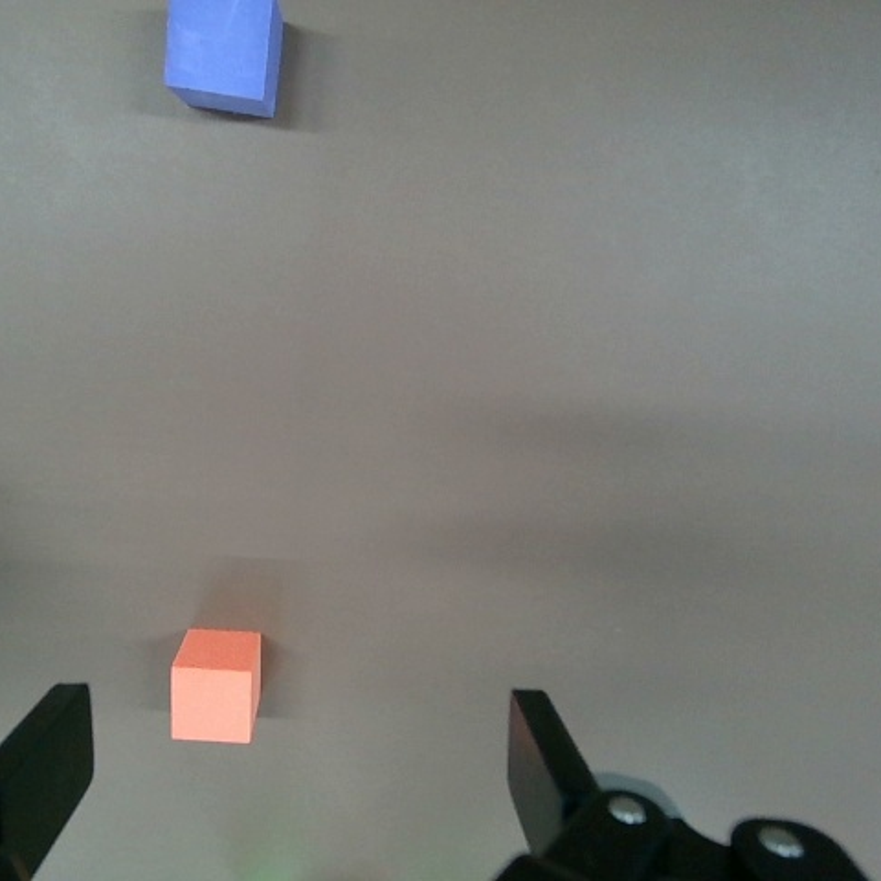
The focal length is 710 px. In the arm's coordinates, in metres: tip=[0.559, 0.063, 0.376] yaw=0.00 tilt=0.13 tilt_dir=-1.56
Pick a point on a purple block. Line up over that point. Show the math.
Purple block: pixel (223, 52)
Where the gripper would land: (333, 400)
Error right in the image: about -0.061 m
Error up in the image: about 0.221 m
Image right, in the arm's axes = (cos(yaw), sin(yaw)) = (cos(0.00), sin(0.00)) = (1.000, 0.000)
Image up, in the arm's axes = (-sin(yaw), cos(yaw)) = (0.000, 1.000)
Move = error right * image right + error up * image up = -0.061 * (1.000, 0.000) + 0.221 * (0.000, 1.000) = (-0.061, 0.221) m
Target = tip + move = (0.559, 0.063) + (-0.061, 0.221) = (0.498, 0.284) m
Length of the move = sqrt((-0.061)^2 + 0.221^2) = 0.229 m
Lined up already (within 0.02 m)? 0.229 >= 0.02, so no
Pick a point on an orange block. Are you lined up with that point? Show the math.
Orange block: pixel (215, 685)
Where the gripper would land: (333, 400)
Error right in the image: about -0.091 m
Error up in the image: about -0.206 m
Image right, in the arm's axes = (cos(yaw), sin(yaw)) = (cos(0.00), sin(0.00)) = (1.000, 0.000)
Image up, in the arm's axes = (-sin(yaw), cos(yaw)) = (0.000, 1.000)
Move = error right * image right + error up * image up = -0.091 * (1.000, 0.000) + (-0.206) * (0.000, 1.000) = (-0.091, -0.206) m
Target = tip + move = (0.559, 0.063) + (-0.091, -0.206) = (0.468, -0.143) m
Length of the move = sqrt((-0.091)^2 + (-0.206)^2) = 0.225 m
Lined up (within 0.02 m)? 0.225 >= 0.02, so no
